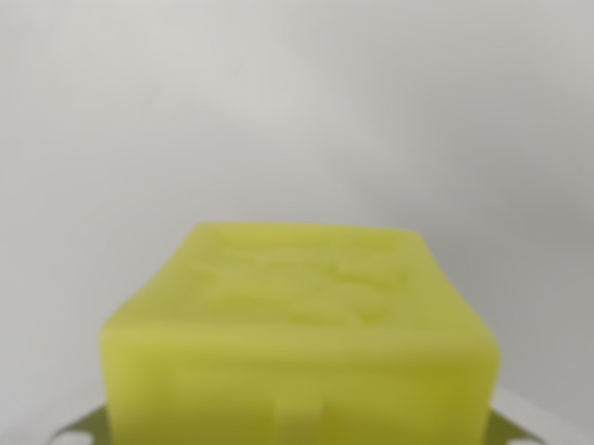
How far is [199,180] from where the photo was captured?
0.254 metres

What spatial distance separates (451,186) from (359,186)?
4.9 cm

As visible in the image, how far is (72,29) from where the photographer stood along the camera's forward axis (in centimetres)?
23.4

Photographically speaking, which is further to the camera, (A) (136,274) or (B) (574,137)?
(A) (136,274)

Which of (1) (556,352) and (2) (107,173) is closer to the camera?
(2) (107,173)

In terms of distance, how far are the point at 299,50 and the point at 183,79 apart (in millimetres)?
61

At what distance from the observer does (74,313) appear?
278mm

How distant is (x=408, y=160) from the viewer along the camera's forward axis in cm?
25.0

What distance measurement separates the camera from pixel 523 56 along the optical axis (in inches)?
9.26

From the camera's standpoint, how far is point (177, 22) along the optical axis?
0.233m

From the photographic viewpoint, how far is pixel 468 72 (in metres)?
0.238

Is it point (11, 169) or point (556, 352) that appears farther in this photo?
point (556, 352)

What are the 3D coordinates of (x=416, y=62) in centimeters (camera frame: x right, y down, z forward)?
(5.6, -8.1, 23.7)

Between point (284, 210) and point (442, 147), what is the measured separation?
3.56 inches

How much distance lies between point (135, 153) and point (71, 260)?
74mm

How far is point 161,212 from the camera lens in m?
0.260

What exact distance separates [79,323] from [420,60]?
0.791ft

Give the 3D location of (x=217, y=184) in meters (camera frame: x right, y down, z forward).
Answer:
(-0.047, -0.022, 0.255)

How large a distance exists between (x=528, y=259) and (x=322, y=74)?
15.3cm

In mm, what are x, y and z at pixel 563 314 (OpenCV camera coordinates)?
(150, 53, 275)

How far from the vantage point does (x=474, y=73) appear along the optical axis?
0.780 ft
